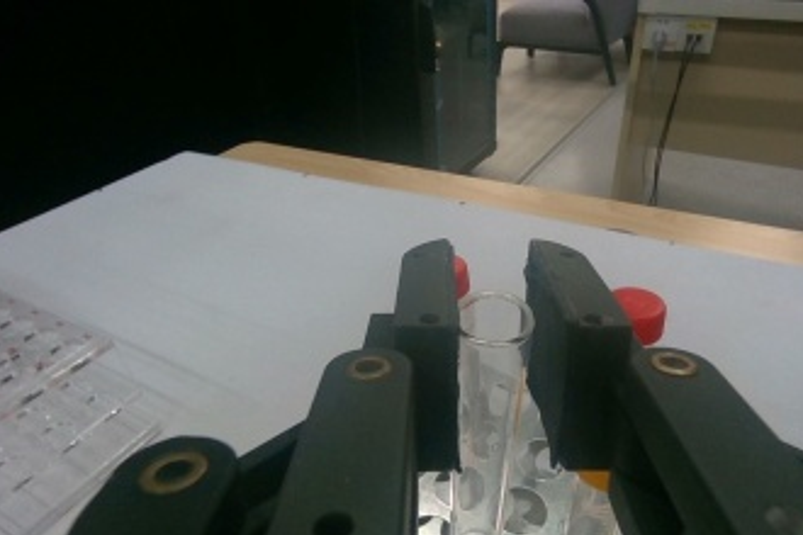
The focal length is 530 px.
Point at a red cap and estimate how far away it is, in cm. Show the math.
Pixel: (641, 302)
Edge pixels: (632, 288), (660, 337)
Apparent size = √((660 − 632)² + (337 − 288)²) = 56 px
Physical size ≈ 1.9 cm
Distance = focal length × physical size ÷ apparent size = 530 × 1.9 ÷ 56 = 18.0 cm
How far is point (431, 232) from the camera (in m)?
0.494
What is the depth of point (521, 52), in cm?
420.1
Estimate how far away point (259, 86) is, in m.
1.522
